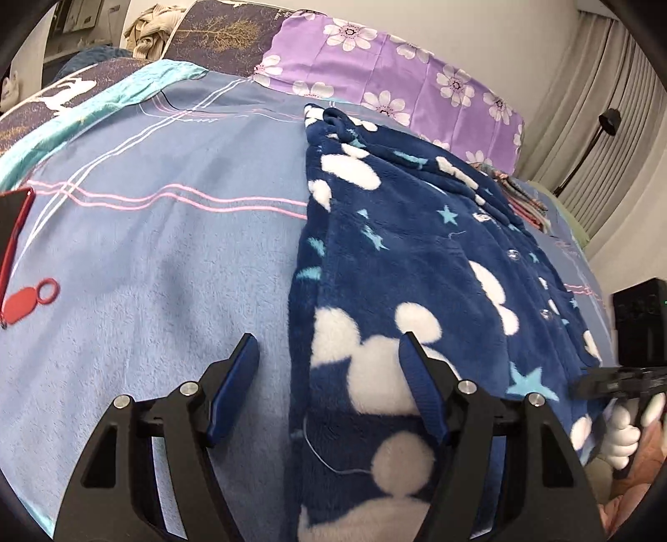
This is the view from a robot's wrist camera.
farthest of the surface at (312, 470) and the surface at (343, 61): the surface at (343, 61)
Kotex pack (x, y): not found
